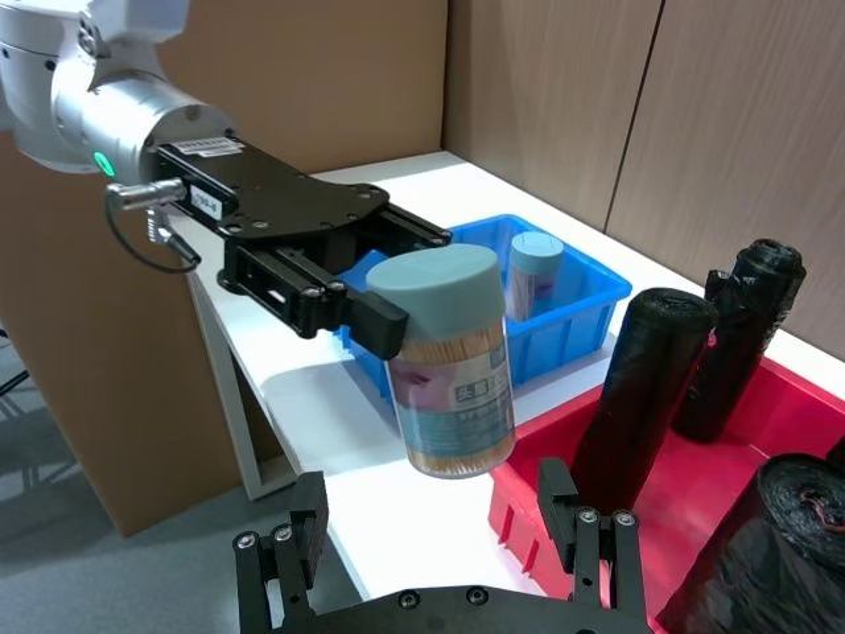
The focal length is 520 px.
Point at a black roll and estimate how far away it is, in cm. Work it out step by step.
Location: (667, 324)
Endpoints: (604, 385), (672, 414)
Apparent size = sqrt((672 - 604)^2 + (414 - 385)^2) = 74 px
Real size: about 4.0 cm
Distance from the camera = focal length * real size / apparent size = 520 * 4.0 / 74 = 28.1 cm
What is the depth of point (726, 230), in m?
0.571
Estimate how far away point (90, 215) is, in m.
0.678
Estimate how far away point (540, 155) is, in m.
0.777
